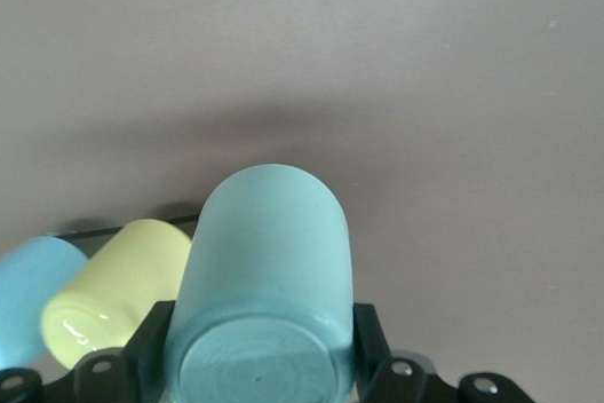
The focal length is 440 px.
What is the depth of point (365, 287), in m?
0.41
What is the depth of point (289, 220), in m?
0.16
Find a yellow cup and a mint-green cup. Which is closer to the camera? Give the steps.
Yellow cup: at (96, 313), depth: about 23.8 cm
Mint-green cup: at (260, 347), depth: about 12.6 cm
Comparison: 12.6 < 23.8
Closer to the camera: mint-green cup
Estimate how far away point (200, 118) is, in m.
0.37
